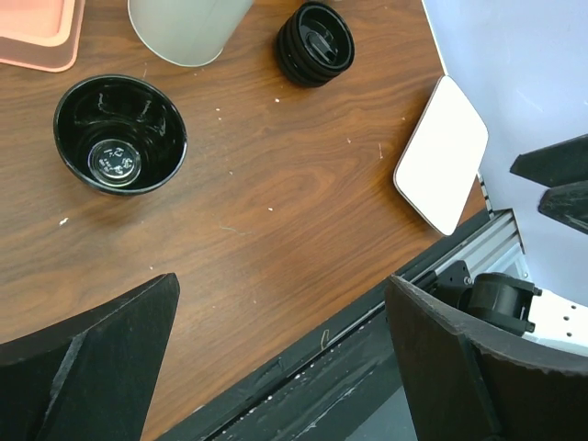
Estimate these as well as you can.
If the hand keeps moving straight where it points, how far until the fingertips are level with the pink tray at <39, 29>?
25.7 cm

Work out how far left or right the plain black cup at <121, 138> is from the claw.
15.8 cm left

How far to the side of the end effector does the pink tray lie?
22.0 cm left

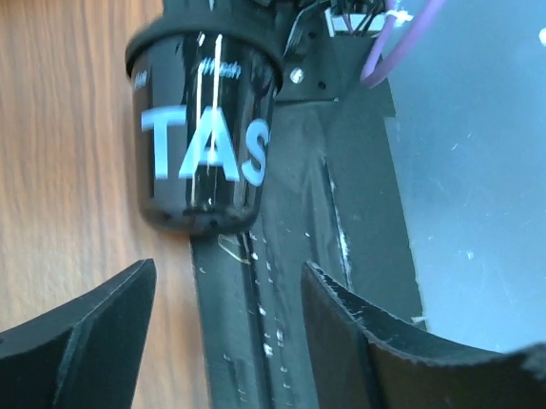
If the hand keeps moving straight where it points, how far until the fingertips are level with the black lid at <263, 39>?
10.5 cm

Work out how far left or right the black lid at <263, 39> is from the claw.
1.7 cm right

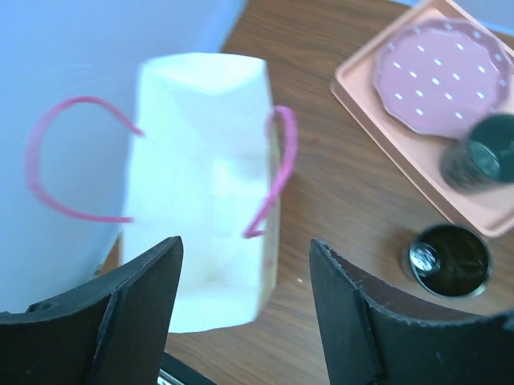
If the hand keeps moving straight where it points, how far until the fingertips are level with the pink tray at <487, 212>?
19.5 cm

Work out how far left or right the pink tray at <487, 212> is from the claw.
33.4 cm right

